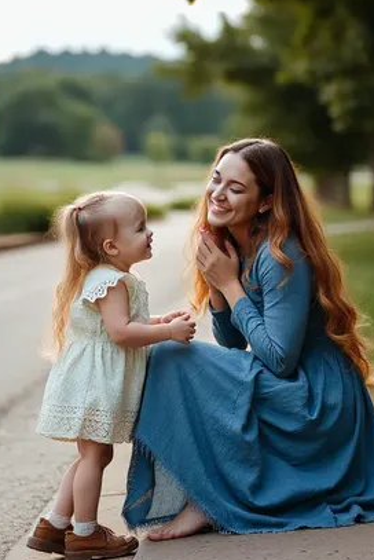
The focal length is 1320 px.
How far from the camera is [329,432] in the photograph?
484cm

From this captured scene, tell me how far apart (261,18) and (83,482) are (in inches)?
1673

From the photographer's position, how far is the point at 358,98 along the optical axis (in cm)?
2921

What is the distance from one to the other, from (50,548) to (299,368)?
3.75 feet

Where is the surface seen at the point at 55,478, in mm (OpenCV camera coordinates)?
(-644, 971, 6509)

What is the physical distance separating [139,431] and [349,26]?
19.0 metres

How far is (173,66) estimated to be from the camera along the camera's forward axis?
46.2 m

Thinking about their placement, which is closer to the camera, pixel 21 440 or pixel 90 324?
pixel 90 324

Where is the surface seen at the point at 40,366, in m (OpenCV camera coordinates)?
(-1.20, 0.71, 10.84)

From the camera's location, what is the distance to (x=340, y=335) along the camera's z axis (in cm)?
502

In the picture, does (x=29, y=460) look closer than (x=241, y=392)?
No

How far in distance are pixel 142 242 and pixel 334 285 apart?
760mm

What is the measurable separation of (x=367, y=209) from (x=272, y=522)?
57963mm

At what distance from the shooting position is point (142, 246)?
487cm

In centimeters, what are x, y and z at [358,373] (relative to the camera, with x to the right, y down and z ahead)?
(65, 35, 505)

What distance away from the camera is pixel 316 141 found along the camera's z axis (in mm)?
46615

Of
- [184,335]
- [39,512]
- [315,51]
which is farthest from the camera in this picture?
[315,51]

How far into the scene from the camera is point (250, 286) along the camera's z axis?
16.8 ft

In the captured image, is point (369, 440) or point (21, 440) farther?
point (21, 440)

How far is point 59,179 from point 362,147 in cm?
3214

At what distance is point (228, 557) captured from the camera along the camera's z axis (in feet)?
14.4

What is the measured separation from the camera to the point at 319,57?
27.9 metres

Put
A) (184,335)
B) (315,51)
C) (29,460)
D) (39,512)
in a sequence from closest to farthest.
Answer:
(184,335) → (39,512) → (29,460) → (315,51)
